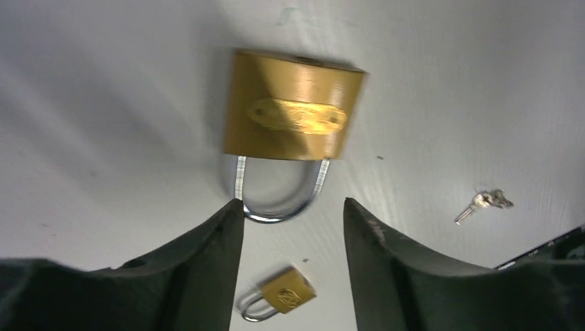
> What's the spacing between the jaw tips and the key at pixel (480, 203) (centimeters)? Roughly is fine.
The straight-line distance between the gripper tips and the key at pixel (480, 203) is 18 centimetres.
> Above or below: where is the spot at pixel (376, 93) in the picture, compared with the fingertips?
The spot at pixel (376, 93) appears above the fingertips in the picture.
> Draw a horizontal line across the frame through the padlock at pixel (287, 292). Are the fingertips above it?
Yes.
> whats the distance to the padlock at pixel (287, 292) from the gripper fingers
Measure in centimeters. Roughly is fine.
The gap from the gripper tips to the padlock at pixel (287, 292) is around 11 centimetres.
